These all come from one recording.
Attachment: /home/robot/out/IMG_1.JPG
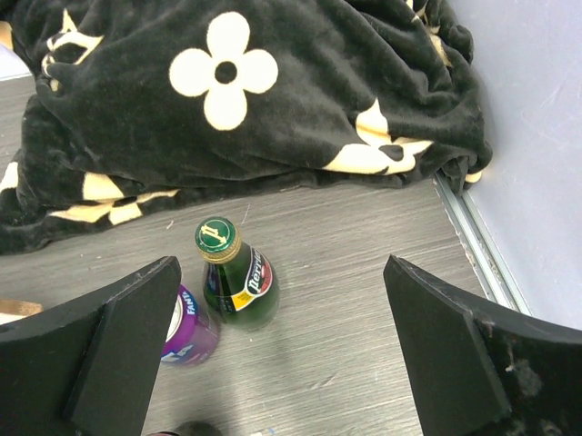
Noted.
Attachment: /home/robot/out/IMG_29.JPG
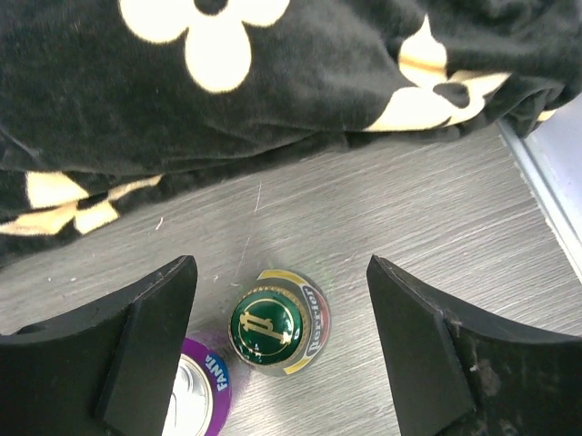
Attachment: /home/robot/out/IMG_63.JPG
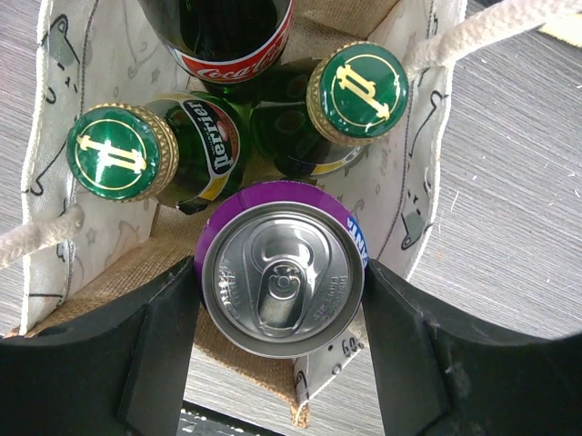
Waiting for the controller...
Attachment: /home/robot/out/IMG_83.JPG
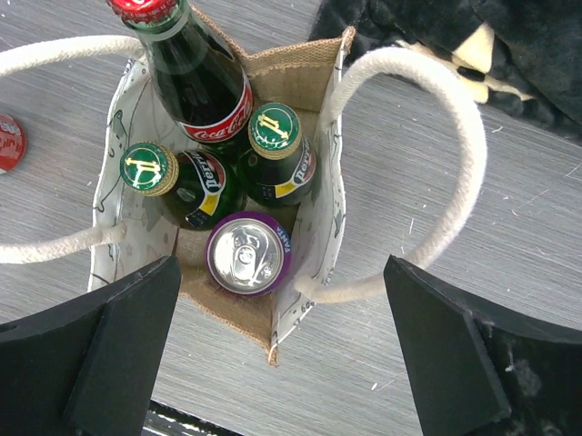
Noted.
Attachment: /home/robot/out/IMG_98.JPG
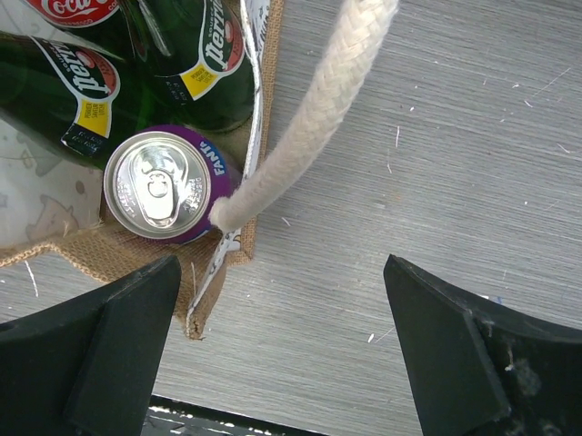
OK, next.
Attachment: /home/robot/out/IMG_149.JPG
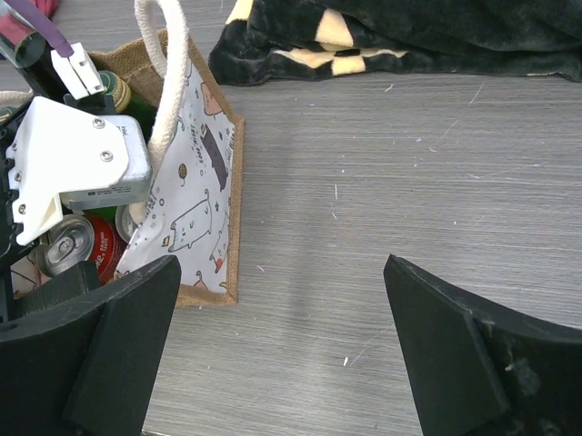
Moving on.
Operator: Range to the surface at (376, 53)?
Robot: 40.0 centimetres
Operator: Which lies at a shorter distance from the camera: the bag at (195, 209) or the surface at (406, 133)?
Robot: the bag at (195, 209)
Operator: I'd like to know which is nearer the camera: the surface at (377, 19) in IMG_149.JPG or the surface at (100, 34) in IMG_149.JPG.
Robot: the surface at (377, 19) in IMG_149.JPG
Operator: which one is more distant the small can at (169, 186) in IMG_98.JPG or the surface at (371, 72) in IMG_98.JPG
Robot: the surface at (371, 72) in IMG_98.JPG
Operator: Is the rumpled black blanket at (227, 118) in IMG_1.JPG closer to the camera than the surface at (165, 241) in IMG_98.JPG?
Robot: no
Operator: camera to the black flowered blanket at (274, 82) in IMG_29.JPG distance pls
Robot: 23.6 centimetres
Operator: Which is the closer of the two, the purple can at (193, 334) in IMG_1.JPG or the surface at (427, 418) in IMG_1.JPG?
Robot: the surface at (427, 418) in IMG_1.JPG
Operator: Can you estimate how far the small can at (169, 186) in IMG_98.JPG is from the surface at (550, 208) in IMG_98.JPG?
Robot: 30.6 centimetres
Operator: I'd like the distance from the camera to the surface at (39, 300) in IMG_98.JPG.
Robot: 30.0 centimetres
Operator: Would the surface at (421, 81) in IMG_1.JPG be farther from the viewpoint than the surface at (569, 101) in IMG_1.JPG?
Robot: yes
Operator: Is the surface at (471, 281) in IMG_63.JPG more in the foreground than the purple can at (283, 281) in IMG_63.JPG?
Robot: no
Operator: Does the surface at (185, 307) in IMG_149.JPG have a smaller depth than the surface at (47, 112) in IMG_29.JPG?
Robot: no
